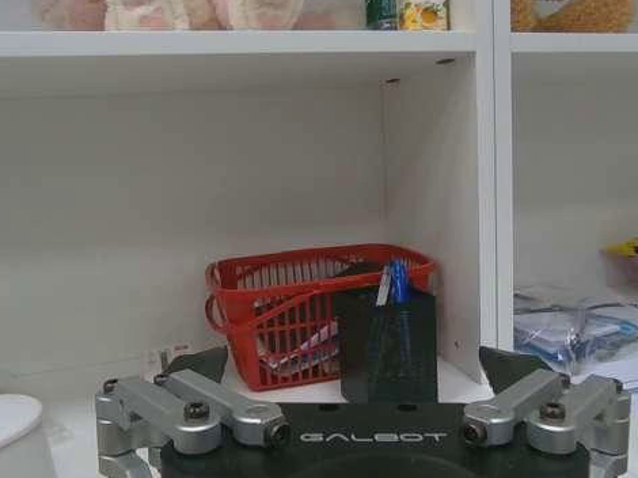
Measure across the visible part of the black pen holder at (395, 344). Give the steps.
Physical size ≈ 9.2 cm
Opposite edges: (339, 346), (435, 344)
Size in pixels = √((435 - 339)² + (346 - 344)²) = 96 px
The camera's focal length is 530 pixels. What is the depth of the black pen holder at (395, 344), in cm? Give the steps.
Depth = focal length · physical size / size in pixels = 530 · 9.2 / 96 = 50.8 cm
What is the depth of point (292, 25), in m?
0.494
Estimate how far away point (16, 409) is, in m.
0.335
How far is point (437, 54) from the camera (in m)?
0.500
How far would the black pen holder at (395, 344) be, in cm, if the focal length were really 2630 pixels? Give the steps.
Depth = focal length · physical size / size in pixels = 2630 · 9.2 / 96 = 252.0 cm
